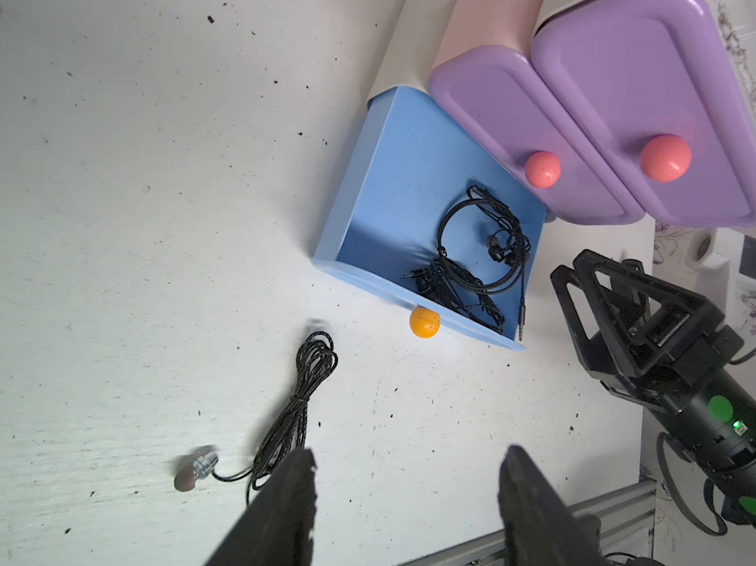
Placing a thin print of this photo face up on a lightbox and looking down, which side would the pink knob seen at [664, 160] appear on: left or right?
Answer: right
Of left or right, which half of the picture contains the pink knob seen at [664, 160]?
Answer: right
